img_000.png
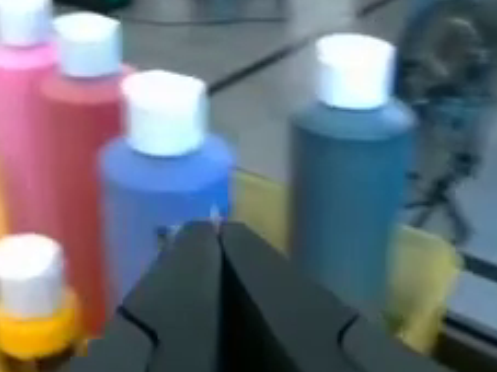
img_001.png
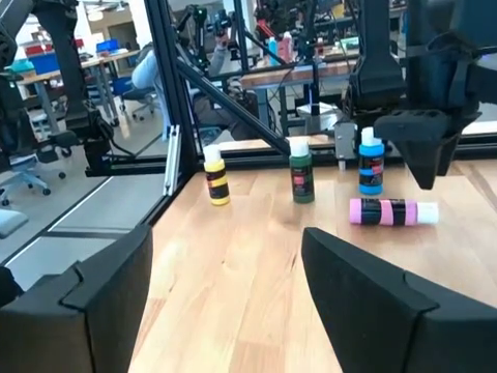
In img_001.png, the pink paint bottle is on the right.
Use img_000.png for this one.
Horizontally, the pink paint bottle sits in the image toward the left.
